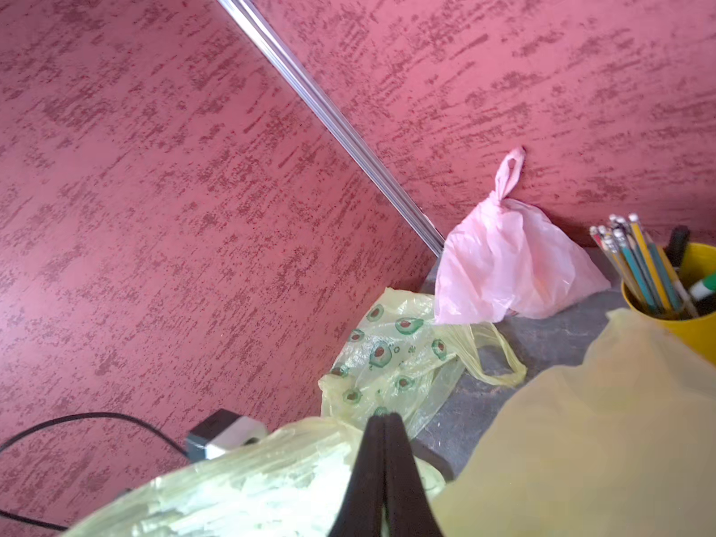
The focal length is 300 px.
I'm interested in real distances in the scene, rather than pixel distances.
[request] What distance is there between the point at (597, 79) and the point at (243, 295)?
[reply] It's about 645 mm.
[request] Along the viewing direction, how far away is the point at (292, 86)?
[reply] It's about 646 mm away.
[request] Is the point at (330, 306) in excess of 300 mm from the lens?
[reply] yes
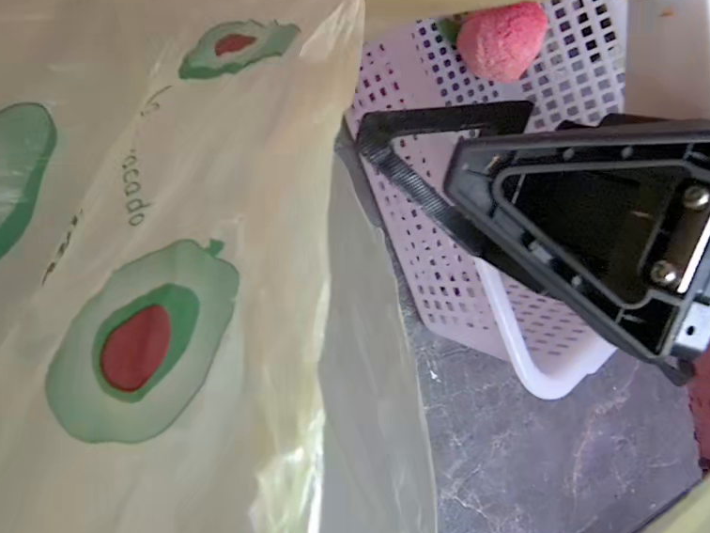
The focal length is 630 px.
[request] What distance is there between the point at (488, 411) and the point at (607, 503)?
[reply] It's about 182 mm.
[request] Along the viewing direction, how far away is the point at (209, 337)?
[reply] It's about 118 mm away.
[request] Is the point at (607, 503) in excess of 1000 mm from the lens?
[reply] no
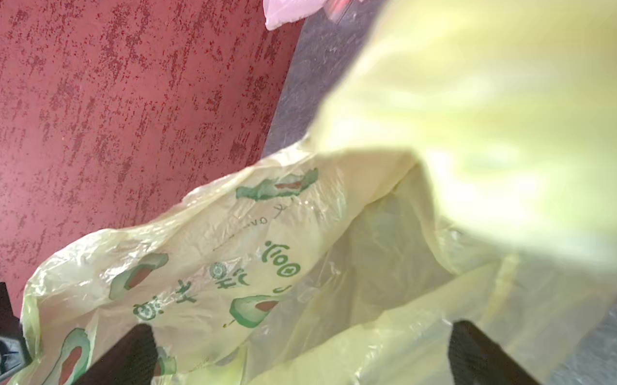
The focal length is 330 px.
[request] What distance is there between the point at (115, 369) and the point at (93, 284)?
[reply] It's about 119 mm.
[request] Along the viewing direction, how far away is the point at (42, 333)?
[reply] It's about 171 mm away.
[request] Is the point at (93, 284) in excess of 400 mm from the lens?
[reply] no
